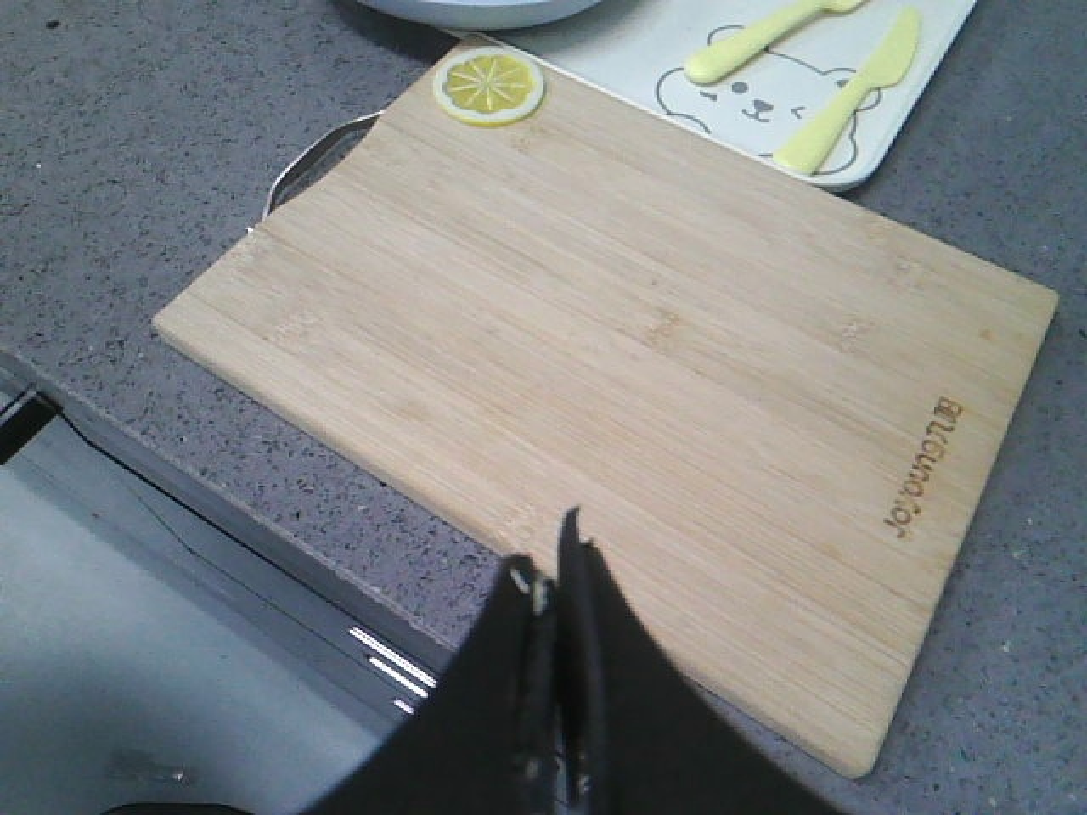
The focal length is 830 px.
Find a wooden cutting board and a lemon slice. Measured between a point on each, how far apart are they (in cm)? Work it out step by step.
Wooden cutting board: at (561, 309), depth ≈ 37.1 cm
Lemon slice: at (488, 85), depth ≈ 44.1 cm
Gap across the image ≈ 12.9 cm
Depth gap = 44.1 - 37.1 = 7.0 cm
Straight-line distance = sqrt(gap across the image^2 + depth gap^2) = sqrt(12.9^2 + 7.0^2) = 14.7 cm
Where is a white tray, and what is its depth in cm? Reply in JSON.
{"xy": [629, 46], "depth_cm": 48.8}
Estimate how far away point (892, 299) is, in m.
0.379
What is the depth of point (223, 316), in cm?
36.5
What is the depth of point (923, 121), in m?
0.468
